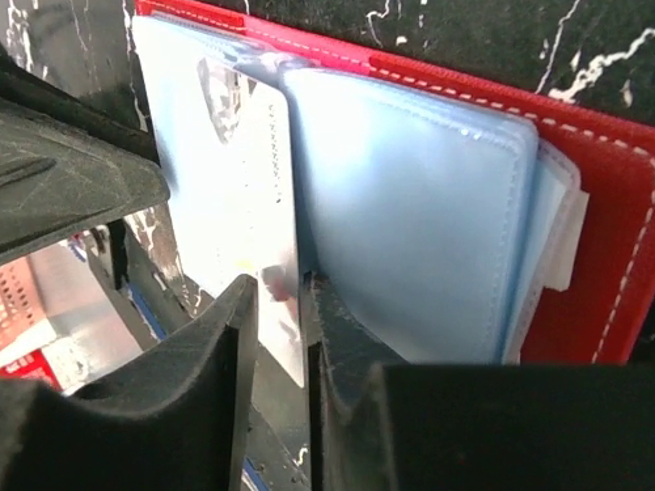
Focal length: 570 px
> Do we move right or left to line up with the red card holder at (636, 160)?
Right
